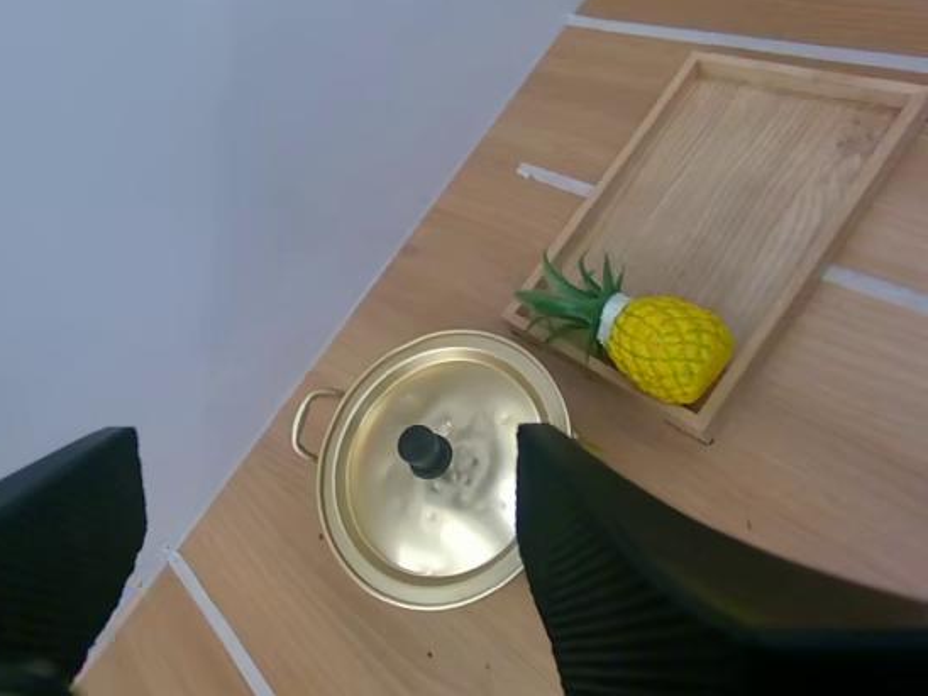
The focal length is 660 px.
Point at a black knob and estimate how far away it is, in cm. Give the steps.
Location: (429, 454)
Edges: (400, 439), (448, 468)
Size in the image = sqrt((448 - 400)^2 + (468 - 439)^2) = 56 px
Physical size: about 3.4 cm
Distance = focal length * physical size / size in the image = 660 * 3.4 / 56 = 40.1 cm
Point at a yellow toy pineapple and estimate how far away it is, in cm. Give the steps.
Location: (669, 344)
Edges: (548, 285), (720, 373)
Size in the image = sqrt((720 - 548)^2 + (373 - 285)^2) = 193 px
Physical size: about 11.8 cm
Distance = focal length * physical size / size in the image = 660 * 11.8 / 193 = 40.4 cm
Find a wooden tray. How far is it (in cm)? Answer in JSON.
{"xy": [756, 161], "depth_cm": 45.7}
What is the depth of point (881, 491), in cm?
34.3
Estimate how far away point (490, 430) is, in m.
0.391
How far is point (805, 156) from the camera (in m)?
0.441
